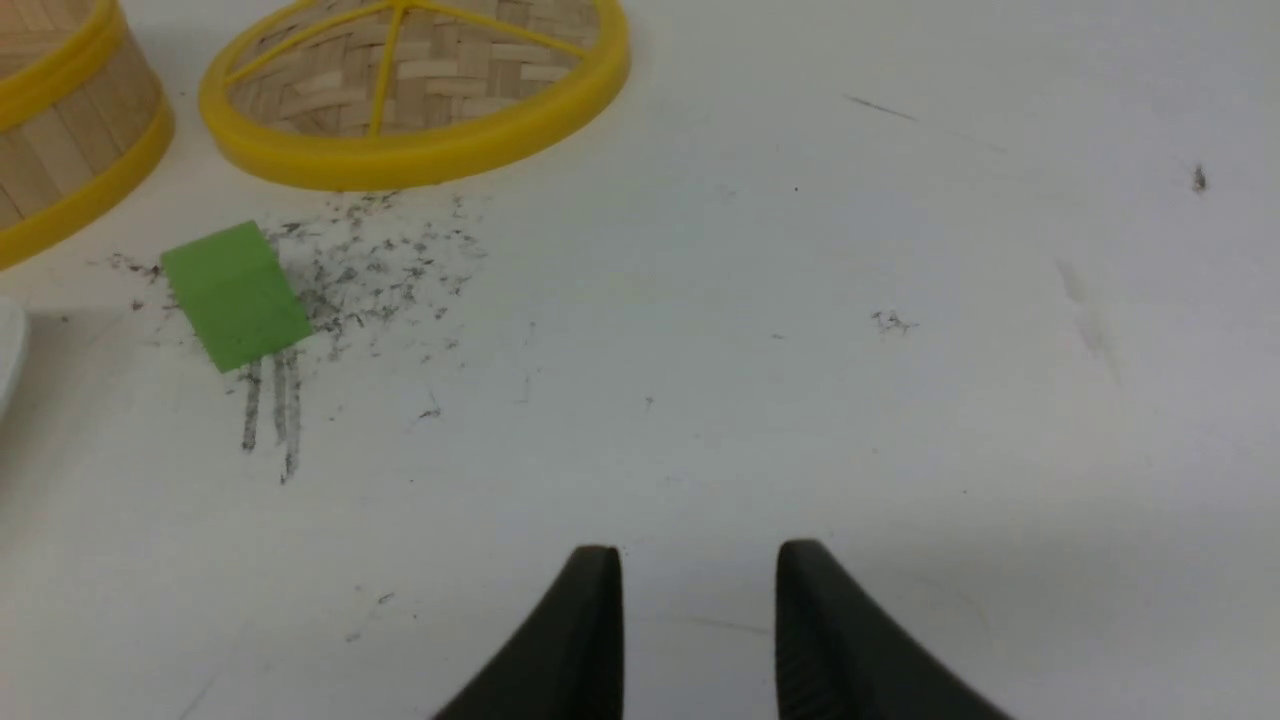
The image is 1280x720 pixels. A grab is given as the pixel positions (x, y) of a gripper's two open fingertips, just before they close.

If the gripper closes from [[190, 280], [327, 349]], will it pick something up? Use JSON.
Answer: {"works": true}

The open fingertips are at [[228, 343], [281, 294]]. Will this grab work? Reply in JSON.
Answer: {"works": false, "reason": "too_narrow"}

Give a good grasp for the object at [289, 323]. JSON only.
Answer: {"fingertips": [[168, 347], [323, 286]]}

